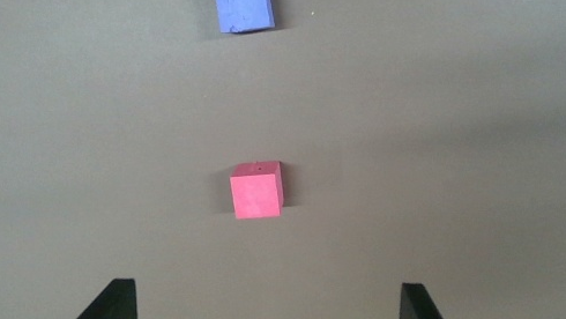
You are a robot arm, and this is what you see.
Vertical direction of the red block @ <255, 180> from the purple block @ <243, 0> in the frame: down
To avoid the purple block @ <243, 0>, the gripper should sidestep right.
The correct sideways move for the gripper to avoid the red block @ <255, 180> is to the right.
